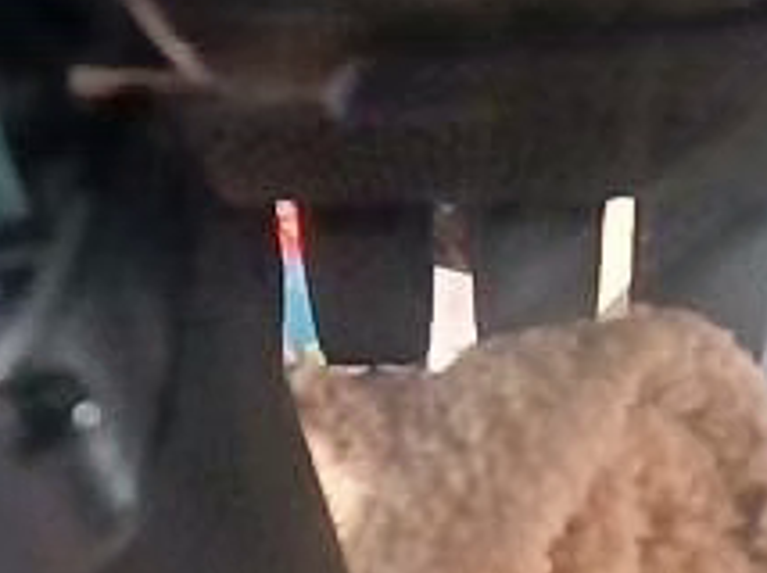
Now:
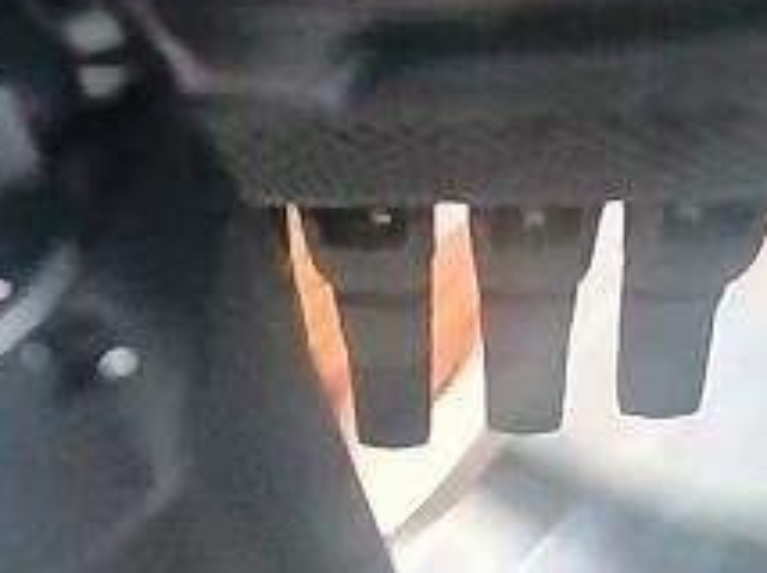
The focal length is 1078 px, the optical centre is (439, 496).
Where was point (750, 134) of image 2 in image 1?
on the gripper
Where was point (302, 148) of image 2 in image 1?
on the gripper
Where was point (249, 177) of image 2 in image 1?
on the gripper
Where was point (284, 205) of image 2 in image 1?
on the gripper
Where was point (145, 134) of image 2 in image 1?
on the gripper
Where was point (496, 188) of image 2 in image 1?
on the gripper
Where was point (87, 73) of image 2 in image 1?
on the gripper
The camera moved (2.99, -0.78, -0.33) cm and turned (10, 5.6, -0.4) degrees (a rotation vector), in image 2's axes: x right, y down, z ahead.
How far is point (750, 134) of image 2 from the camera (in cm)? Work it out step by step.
In image 1: it moves with the camera, so can't triangulate
Depth ≈ 6.1 cm
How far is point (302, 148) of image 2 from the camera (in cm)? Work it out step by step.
In image 1: it moves with the camera, so can't triangulate
Depth ≈ 6.3 cm
